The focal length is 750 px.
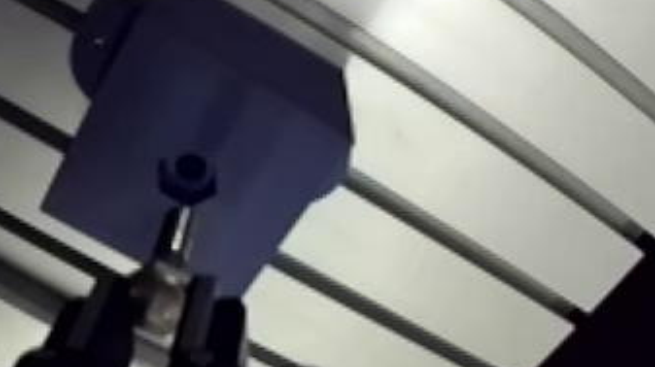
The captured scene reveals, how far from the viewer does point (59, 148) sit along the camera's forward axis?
30.2 cm

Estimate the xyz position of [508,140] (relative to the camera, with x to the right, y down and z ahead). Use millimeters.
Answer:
(77, -19, 312)

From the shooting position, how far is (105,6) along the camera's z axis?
0.264 m

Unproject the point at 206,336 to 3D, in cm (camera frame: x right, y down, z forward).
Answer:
(-2.5, 3.1, 14.9)

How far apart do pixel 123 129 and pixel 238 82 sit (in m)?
0.038

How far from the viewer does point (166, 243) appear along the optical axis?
0.624 ft

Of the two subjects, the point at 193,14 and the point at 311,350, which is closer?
the point at 193,14

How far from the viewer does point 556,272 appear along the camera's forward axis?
33.1 cm

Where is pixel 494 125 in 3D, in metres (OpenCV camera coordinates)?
(0.070, -0.025, 0.308)

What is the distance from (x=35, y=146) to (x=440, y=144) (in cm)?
16.9

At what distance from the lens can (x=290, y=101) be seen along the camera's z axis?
223mm

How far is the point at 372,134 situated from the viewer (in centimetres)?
30.0

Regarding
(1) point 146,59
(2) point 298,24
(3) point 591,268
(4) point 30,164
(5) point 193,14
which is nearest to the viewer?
(1) point 146,59

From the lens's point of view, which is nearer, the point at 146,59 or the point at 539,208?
the point at 146,59

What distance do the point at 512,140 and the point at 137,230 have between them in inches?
6.41

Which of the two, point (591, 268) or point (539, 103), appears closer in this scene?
point (539, 103)

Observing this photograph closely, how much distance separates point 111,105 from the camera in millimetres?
218

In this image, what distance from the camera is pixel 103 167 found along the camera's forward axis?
227 millimetres

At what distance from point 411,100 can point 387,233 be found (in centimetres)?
6.1

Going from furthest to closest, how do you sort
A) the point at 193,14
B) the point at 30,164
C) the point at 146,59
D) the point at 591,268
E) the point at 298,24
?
the point at 591,268 > the point at 30,164 > the point at 298,24 > the point at 193,14 > the point at 146,59

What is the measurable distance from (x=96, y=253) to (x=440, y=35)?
0.176 m

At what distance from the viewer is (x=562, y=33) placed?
0.948ft

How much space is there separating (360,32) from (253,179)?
0.089 m
